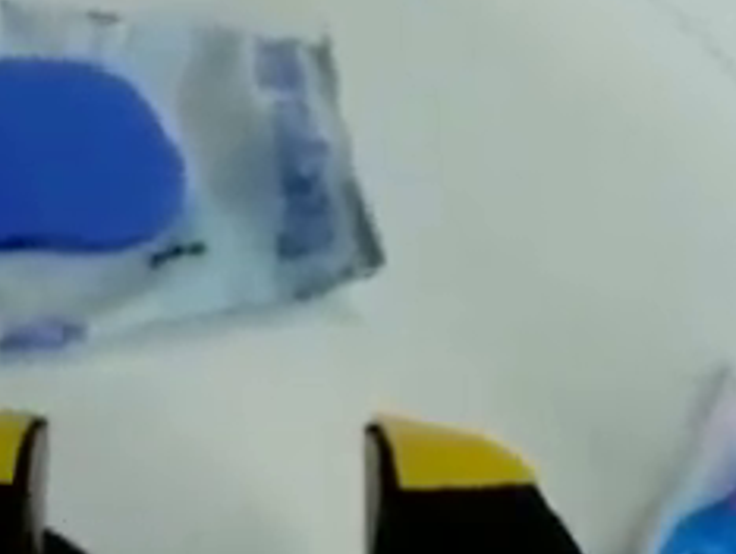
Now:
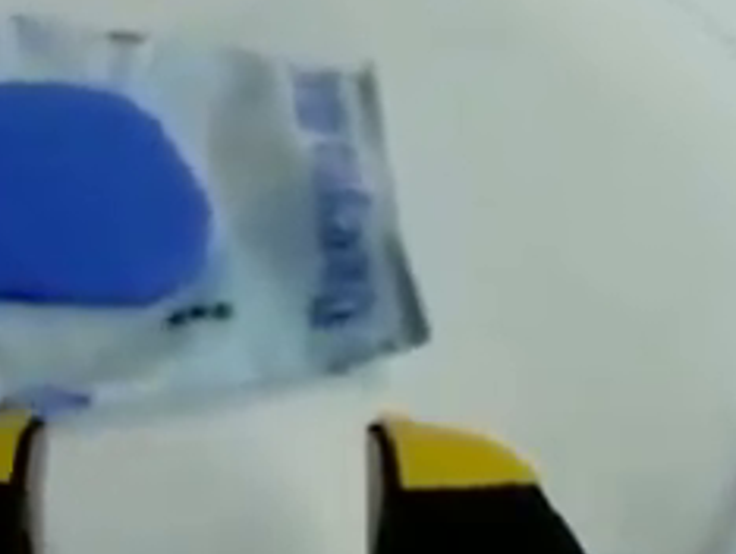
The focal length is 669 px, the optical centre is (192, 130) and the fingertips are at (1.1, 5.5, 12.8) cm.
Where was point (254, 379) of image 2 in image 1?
[229, 306]
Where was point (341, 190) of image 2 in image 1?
[300, 141]
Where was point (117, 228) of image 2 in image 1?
[100, 182]
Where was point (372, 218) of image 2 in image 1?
[330, 164]
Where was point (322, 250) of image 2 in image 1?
[285, 193]
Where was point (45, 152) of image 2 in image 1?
[34, 118]
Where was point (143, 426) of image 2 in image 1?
[130, 352]
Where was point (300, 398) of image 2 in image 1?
[271, 323]
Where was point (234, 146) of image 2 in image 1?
[203, 106]
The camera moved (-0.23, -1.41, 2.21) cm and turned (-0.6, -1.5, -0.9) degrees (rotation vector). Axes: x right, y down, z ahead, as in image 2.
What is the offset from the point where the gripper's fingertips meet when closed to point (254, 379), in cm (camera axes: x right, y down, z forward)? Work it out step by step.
Match in image 1: (229, 306)
Lens distortion: too large to triangulate
Depth by eye ≈ 16.4 cm
Right of the camera ≈ 1.6 cm
Down from the camera ≈ 6.4 cm
From the fingertips = (right, down, depth) - fingertips = (1.6, 6.4, 16.4) - (1.1, 5.5, 12.8) = (0.5, 0.9, 3.6) cm
Is that point where the fingertips would close? no
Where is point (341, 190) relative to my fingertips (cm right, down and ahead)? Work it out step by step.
Match in image 1: (300, 141)
Lens distortion: small
Corrected for the turn = (300, 141) rotated by (0.6, 1.5, 0.9) degrees = (318, 136)
Shift in y = 136 - 190 = -54 px
Pixels from centre = 136 - 130 = 6 px
Depth = (focal length * move down - pixels from centre * move ahead) / shift = (669 * (-1.41) - 6 * 2.21) / (-54) = (-943.29 - 13.26) / (-54) = -956.55 / (-54) = 17.7 cm
Right of the camera = (x - centre x) * depth / focal length = (341 - 192) * 17.7 / 669 = 3.9 cm
Down from the camera = (y - centre y) * depth / focal length = (190 - 130) * 17.7 / 669 = 1.6 cm
From the fingertips = (right, down, depth) - fingertips = (3.9, 1.6, 17.7) - (1.1, 5.5, 12.8) = (2.8, -3.9, 4.9) cm
Is that point where the fingertips would close? no
